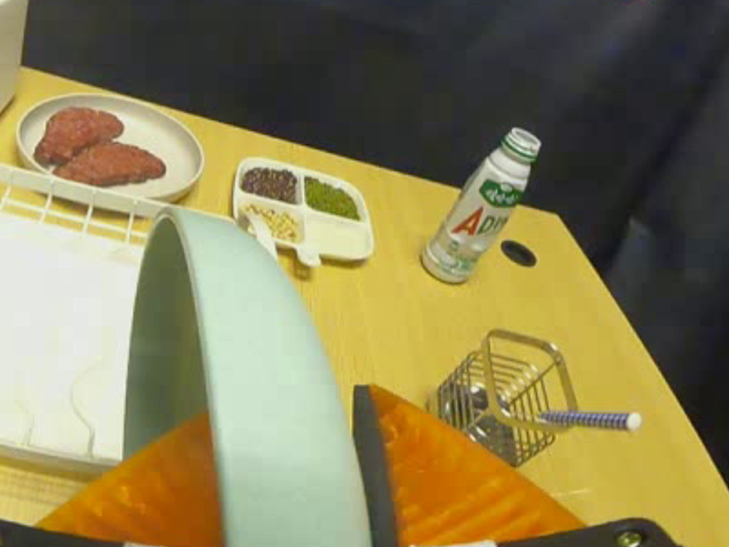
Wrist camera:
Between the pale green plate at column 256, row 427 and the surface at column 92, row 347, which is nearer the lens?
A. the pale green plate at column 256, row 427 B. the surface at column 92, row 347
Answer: A. the pale green plate at column 256, row 427
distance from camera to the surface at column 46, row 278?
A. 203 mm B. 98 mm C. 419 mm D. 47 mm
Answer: C. 419 mm
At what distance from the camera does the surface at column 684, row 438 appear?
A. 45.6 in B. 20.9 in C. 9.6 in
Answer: B. 20.9 in
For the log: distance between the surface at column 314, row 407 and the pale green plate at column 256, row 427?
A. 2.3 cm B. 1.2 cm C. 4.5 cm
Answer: B. 1.2 cm
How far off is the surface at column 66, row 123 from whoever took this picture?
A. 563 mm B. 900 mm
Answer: A. 563 mm
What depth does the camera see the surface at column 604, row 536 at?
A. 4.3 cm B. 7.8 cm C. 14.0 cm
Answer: B. 7.8 cm
